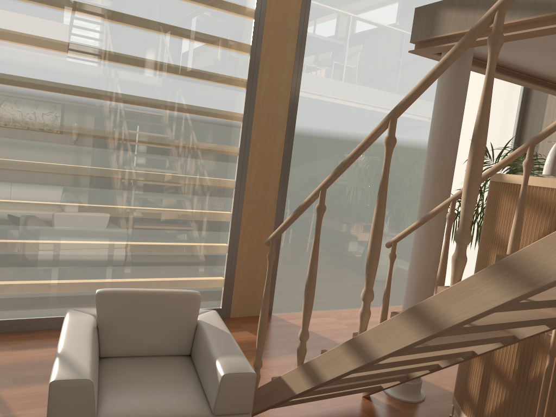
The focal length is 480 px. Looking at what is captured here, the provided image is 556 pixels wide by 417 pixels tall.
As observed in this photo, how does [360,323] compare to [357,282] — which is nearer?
[360,323]

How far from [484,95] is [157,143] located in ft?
9.77

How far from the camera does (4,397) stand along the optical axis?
9.20 ft

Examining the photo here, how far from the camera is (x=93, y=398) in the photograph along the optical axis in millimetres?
2002

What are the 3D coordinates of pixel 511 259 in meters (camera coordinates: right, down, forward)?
(0.69, 0.15, 1.43)

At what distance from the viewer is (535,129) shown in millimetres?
6149

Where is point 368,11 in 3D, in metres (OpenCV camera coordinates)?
(0.91, -1.99, 4.86)

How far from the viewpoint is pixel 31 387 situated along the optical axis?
116 inches

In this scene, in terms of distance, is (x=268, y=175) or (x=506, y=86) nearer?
(x=268, y=175)

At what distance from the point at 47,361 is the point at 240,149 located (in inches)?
90.3

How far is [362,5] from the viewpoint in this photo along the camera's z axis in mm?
4824

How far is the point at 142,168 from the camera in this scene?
3.99 meters

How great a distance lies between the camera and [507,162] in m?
2.50

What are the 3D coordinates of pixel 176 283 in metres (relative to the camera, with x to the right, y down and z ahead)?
(-0.91, 0.67, 4.29)

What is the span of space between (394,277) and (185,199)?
8.94 ft

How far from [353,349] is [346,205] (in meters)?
3.17

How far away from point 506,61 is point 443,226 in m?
1.35

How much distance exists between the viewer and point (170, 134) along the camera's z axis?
13.3 feet

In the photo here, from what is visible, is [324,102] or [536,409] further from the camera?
[324,102]

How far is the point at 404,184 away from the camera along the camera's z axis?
17.9 feet

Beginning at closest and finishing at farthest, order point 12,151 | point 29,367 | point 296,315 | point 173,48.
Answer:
1. point 29,367
2. point 12,151
3. point 173,48
4. point 296,315

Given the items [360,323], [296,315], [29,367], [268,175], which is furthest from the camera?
[296,315]

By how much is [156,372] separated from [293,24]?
10.9 feet
